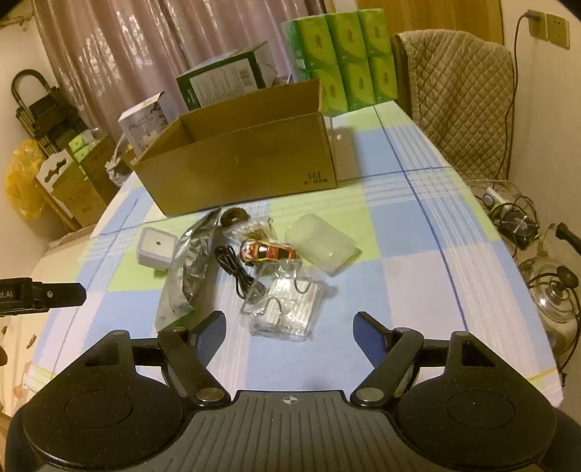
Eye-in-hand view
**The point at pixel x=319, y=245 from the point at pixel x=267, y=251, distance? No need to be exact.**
61 millimetres

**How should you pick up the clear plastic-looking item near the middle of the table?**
Gently, without squeezing hard

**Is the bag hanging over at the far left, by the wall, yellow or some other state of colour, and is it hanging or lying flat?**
Yellow and bunched up

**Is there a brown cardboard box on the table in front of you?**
Yes, there is a brown cardboard box towards the back of the table.

